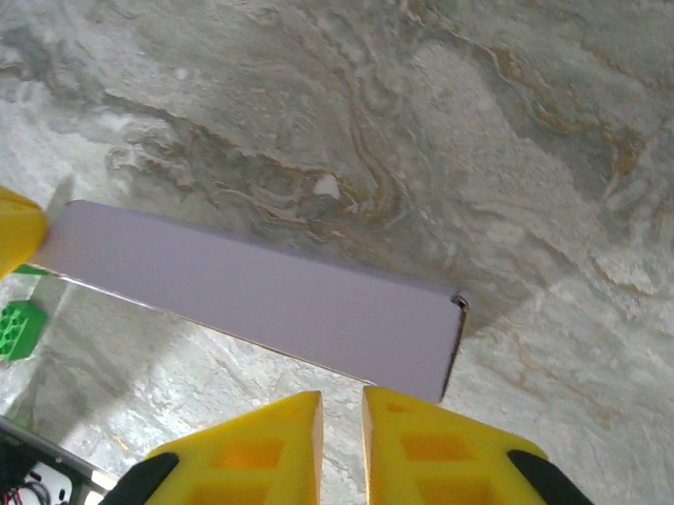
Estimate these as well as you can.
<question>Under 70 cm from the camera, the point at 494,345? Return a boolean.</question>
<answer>True</answer>
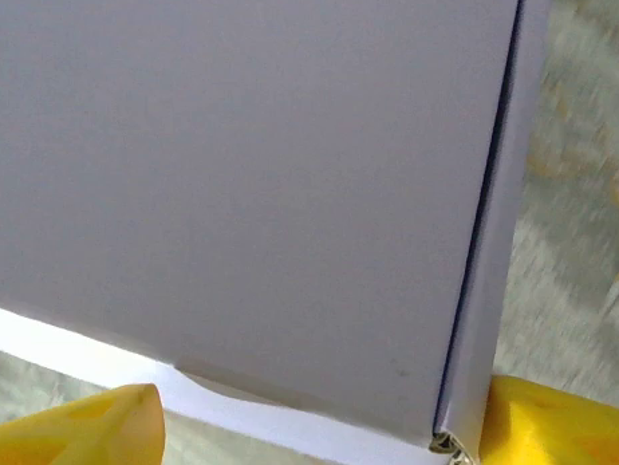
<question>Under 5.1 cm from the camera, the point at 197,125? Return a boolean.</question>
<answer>False</answer>
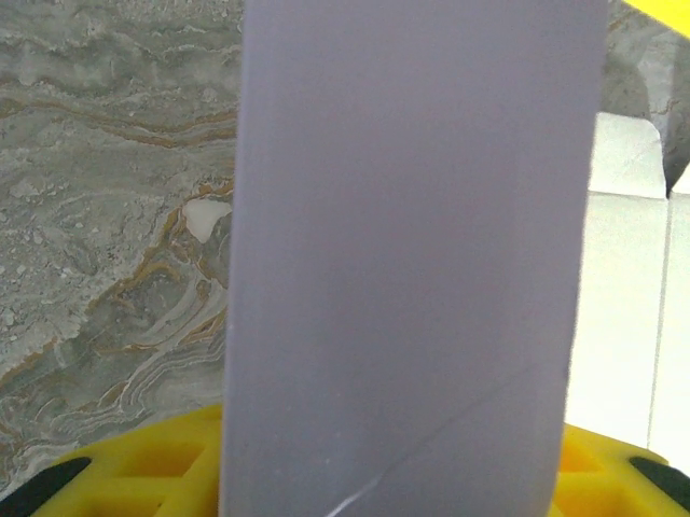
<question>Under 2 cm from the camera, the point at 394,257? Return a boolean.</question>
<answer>False</answer>
